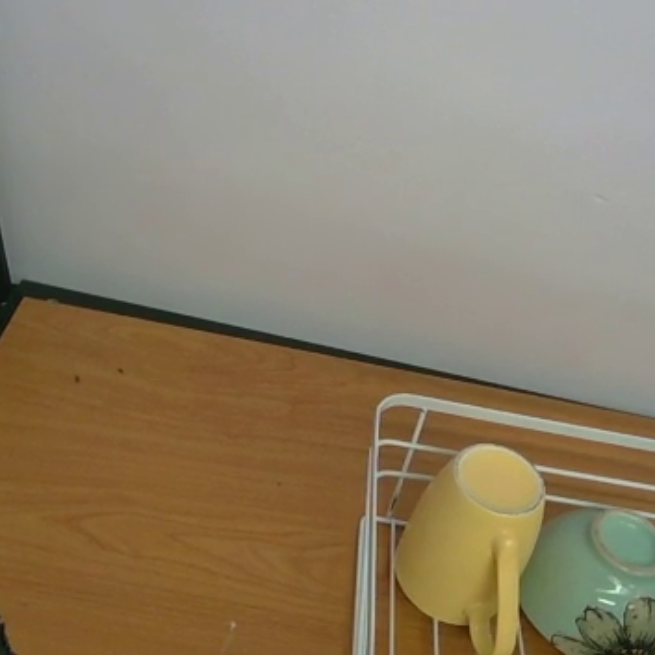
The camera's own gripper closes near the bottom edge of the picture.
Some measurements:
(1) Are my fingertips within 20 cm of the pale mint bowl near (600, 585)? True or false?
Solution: false
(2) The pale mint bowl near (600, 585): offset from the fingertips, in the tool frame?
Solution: right 16.4 cm, down 23.9 cm, forward 29.7 cm
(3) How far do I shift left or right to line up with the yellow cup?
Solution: right 7.3 cm
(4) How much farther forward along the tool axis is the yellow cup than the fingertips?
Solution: 28.0 cm
